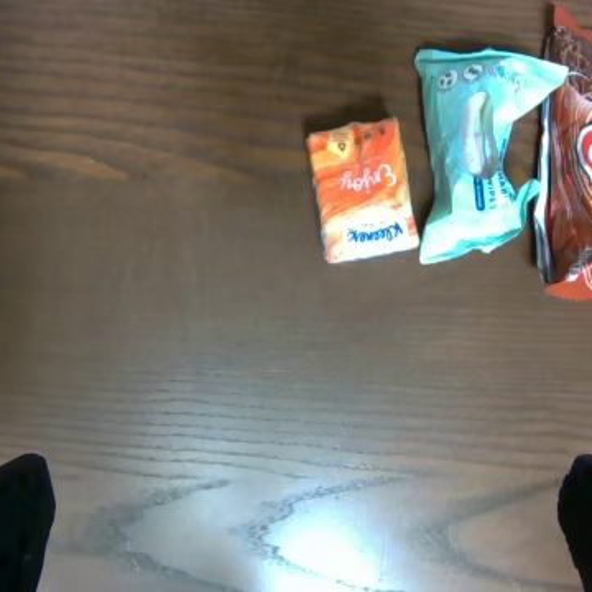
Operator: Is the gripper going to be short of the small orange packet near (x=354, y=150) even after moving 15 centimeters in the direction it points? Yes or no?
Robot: yes
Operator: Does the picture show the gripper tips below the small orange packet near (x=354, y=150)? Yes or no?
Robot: yes
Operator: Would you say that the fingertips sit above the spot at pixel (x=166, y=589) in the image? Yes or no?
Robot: yes
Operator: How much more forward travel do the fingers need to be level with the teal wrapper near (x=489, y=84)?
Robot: 23.5 centimeters
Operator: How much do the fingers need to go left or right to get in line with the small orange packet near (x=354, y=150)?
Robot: 2.7 centimeters to the right
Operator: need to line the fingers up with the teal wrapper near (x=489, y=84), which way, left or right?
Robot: right
